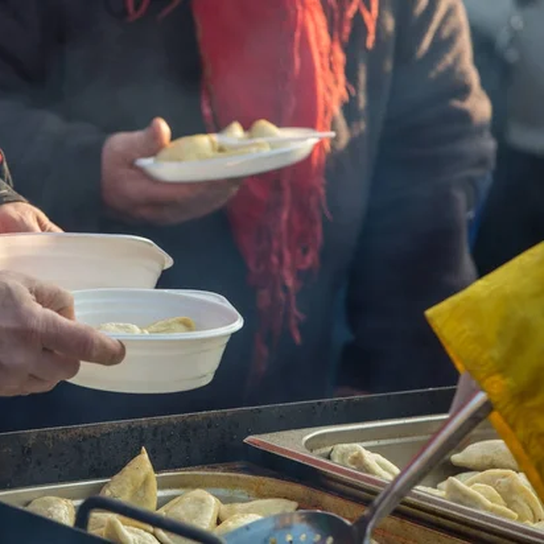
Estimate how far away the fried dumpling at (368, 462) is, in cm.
251.8
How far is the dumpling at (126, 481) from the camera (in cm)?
240.7
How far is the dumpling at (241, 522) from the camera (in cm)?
236.1
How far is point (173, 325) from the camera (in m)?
2.409
